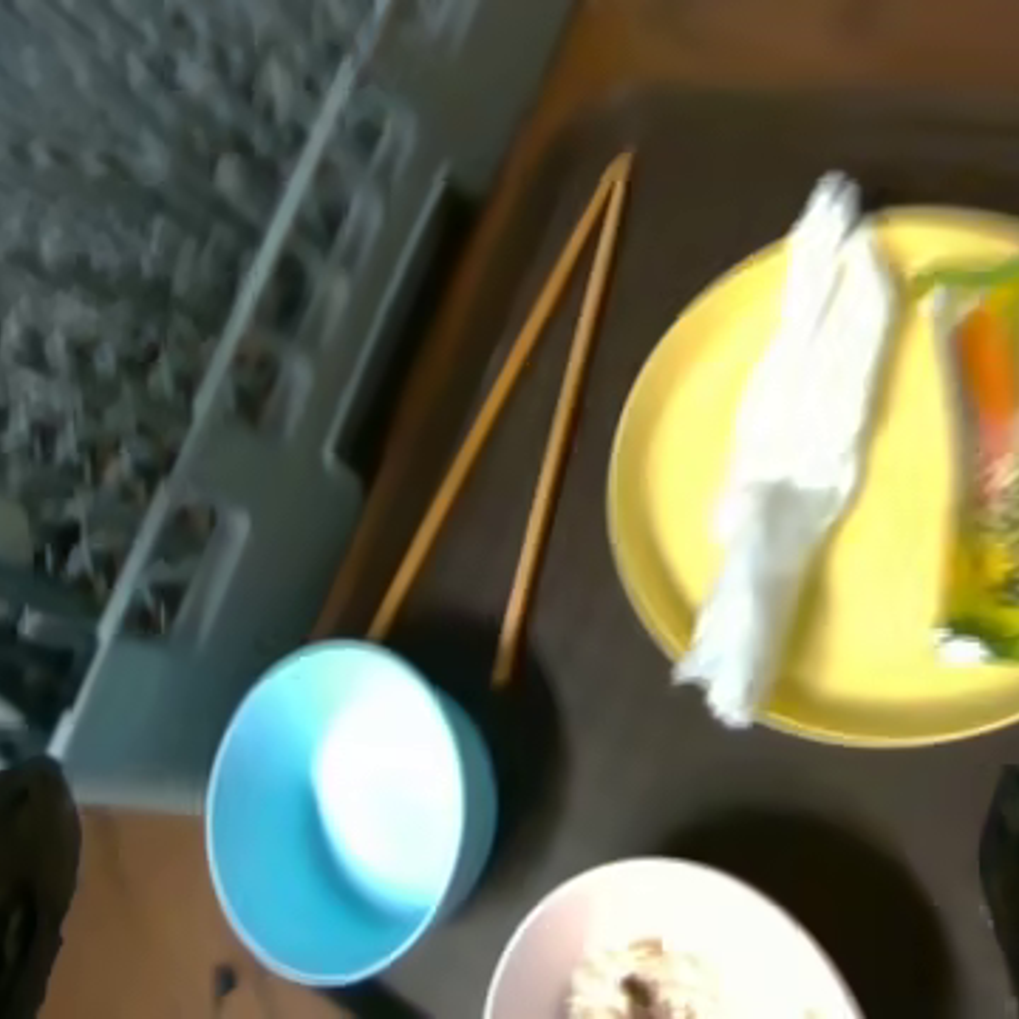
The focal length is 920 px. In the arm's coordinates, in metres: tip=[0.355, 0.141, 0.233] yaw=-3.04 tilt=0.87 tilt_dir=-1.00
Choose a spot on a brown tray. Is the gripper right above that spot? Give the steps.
Brown tray: pixel (844, 825)
Spot straight below the gripper: (869, 822)
Error right in the picture ~ -0.008 m
Error up in the picture ~ 0.000 m
Picture right, in the arm's axes = (cos(yaw), sin(yaw)) = (cos(-3.04), sin(-3.04)) = (-0.995, -0.101)
Picture up, in the arm's axes = (-sin(yaw), cos(yaw)) = (0.101, -0.995)
Move = error right * picture right + error up * picture up = -0.008 * (-0.995, -0.101) + 0.000 * (0.101, -0.995) = (0.008, 0.001) m
Goal = tip + move = (0.355, 0.141) + (0.008, 0.001) = (0.363, 0.142) m
Length of the move = sqrt(0.008**2 + 0.001**2) = 0.008 m
Lined up (within 0.02 m)? 0.008 < 0.02, so yes
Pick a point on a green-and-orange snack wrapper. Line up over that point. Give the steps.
Green-and-orange snack wrapper: pixel (994, 301)
Spot straight below the gripper: (869, 822)
Error right in the picture ~ 0.061 m
Error up in the picture ~ 0.163 m
Picture right, in the arm's axes = (cos(yaw), sin(yaw)) = (cos(-3.04), sin(-3.04)) = (-0.995, -0.101)
Picture up, in the arm's axes = (-sin(yaw), cos(yaw)) = (0.101, -0.995)
Move = error right * picture right + error up * picture up = 0.061 * (-0.995, -0.101) + 0.163 * (0.101, -0.995) = (-0.044, -0.168) m
Goal = tip + move = (0.355, 0.141) + (-0.044, -0.168) = (0.311, -0.027) m
Length of the move = sqrt((-0.044)**2 + (-0.168)**2) = 0.174 m
Already lined up (within 0.02 m)? 0.174 >= 0.02, so no
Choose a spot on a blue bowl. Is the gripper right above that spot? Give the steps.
Blue bowl: pixel (352, 776)
Spot straight below the gripper: (869, 822)
Error right in the picture ~ -0.204 m
Error up in the picture ~ 0.017 m
Picture right, in the arm's axes = (cos(yaw), sin(yaw)) = (cos(-3.04), sin(-3.04)) = (-0.995, -0.101)
Picture up, in the arm's axes = (-sin(yaw), cos(yaw)) = (0.101, -0.995)
Move = error right * picture right + error up * picture up = -0.204 * (-0.995, -0.101) + 0.017 * (0.101, -0.995) = (0.205, 0.004) m
Goal = tip + move = (0.355, 0.141) + (0.205, 0.004) = (0.560, 0.145) m
Length of the move = sqrt(0.205**2 + 0.004**2) = 0.205 m
Lined up (within 0.02 m)? 0.205 >= 0.02, so no
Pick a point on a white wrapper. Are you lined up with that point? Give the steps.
White wrapper: pixel (805, 400)
Spot straight below the gripper: (869, 822)
Error right in the picture ~ -0.005 m
Error up in the picture ~ 0.143 m
Picture right, in the arm's axes = (cos(yaw), sin(yaw)) = (cos(-3.04), sin(-3.04)) = (-0.995, -0.101)
Picture up, in the arm's axes = (-sin(yaw), cos(yaw)) = (0.101, -0.995)
Move = error right * picture right + error up * picture up = -0.005 * (-0.995, -0.101) + 0.143 * (0.101, -0.995) = (0.019, -0.142) m
Goal = tip + move = (0.355, 0.141) + (0.019, -0.142) = (0.374, -0.001) m
Length of the move = sqrt(0.019**2 + (-0.142)**2) = 0.143 m
Lined up (within 0.02 m)? 0.143 >= 0.02, so no
